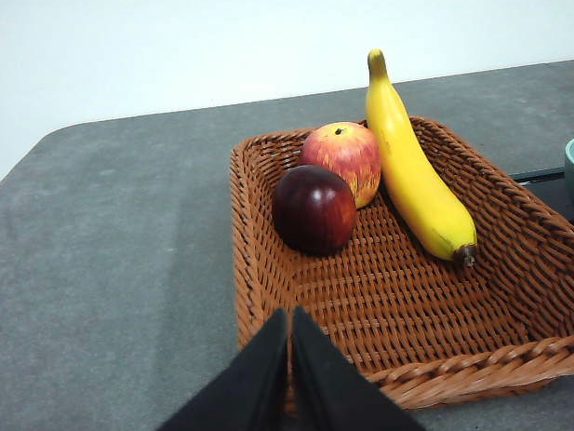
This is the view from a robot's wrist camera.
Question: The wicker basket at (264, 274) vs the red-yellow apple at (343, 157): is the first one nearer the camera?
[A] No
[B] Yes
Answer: B

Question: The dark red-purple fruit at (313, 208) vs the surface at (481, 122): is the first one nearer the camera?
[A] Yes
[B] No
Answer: A

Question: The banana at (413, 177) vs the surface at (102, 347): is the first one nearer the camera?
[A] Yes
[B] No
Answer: B

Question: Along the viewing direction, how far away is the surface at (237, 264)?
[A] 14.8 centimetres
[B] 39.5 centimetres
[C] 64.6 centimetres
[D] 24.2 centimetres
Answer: D

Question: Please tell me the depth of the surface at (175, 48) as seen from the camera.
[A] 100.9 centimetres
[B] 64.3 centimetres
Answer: B

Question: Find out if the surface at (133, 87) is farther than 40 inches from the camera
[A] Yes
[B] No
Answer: B

